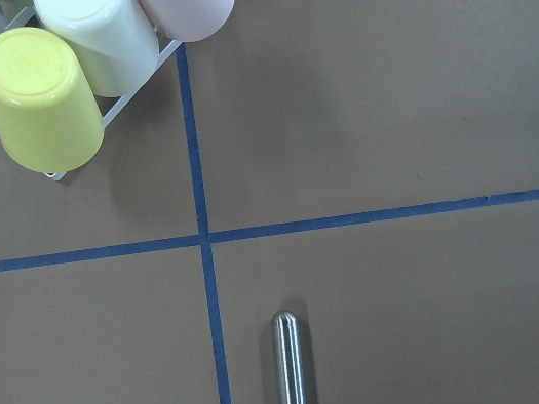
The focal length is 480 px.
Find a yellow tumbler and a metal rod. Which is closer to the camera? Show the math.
Yellow tumbler: at (43, 107), depth ~ 29.4 cm
Metal rod: at (285, 330), depth ~ 41.6 cm
Comparison: 29.4 < 41.6
Closer: yellow tumbler
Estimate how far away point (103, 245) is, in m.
0.44
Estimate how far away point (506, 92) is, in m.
0.45
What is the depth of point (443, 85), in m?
0.45
